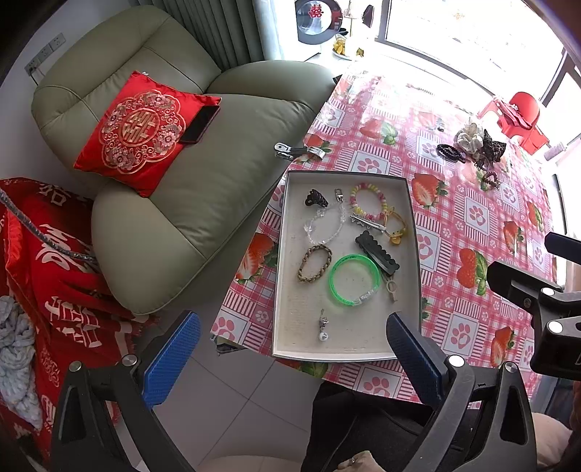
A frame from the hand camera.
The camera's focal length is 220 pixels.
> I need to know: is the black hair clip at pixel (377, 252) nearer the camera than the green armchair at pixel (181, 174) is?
Yep
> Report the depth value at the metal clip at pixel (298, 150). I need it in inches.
17.3
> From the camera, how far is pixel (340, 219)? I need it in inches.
14.3
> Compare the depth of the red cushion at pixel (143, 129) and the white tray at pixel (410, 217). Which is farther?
red cushion
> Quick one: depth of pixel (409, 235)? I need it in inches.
13.0
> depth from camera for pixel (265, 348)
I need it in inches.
11.9
